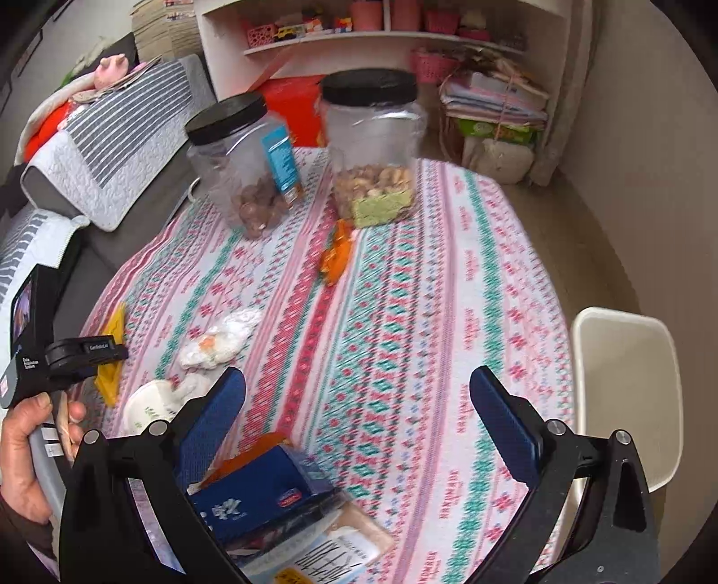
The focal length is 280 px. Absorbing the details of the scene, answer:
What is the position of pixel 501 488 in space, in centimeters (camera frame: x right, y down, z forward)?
(11.3, 15.5, 15.8)

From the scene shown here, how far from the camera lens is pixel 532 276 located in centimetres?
27.7

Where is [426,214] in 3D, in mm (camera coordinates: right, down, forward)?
(82, -98, 325)

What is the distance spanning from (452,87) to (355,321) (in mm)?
756

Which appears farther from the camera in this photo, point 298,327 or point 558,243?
point 558,243

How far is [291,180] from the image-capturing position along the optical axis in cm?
30.5

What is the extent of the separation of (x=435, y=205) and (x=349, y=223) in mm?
113

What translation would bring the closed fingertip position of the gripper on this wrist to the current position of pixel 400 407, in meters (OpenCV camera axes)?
(0.031, 0.054, 0.077)

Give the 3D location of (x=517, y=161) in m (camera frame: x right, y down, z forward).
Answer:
(0.486, -0.408, 0.683)

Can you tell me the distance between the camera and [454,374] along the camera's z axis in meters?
0.215

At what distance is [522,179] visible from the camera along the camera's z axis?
0.755m

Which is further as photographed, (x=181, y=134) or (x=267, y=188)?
(x=181, y=134)

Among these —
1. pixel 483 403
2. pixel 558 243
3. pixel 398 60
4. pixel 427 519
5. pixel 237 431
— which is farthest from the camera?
pixel 398 60

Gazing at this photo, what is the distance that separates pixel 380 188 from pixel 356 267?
0.089 metres

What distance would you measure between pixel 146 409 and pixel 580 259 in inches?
36.65

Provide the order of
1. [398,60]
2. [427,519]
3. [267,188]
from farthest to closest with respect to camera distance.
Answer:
1. [398,60]
2. [267,188]
3. [427,519]

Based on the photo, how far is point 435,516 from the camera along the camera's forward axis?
153 millimetres

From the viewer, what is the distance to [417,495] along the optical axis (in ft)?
0.543

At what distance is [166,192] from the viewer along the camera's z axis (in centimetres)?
68.7

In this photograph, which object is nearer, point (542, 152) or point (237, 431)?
point (237, 431)

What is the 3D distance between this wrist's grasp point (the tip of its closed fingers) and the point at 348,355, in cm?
10.8

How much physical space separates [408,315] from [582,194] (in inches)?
32.22

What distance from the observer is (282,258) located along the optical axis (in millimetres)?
303

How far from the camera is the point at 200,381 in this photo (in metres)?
0.176

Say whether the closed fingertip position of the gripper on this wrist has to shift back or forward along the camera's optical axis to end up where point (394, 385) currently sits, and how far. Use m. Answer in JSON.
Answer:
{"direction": "forward", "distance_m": 0.088}

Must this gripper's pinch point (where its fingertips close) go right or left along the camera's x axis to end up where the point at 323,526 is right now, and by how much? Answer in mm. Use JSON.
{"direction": "left", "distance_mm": 24}

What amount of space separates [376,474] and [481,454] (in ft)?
0.276
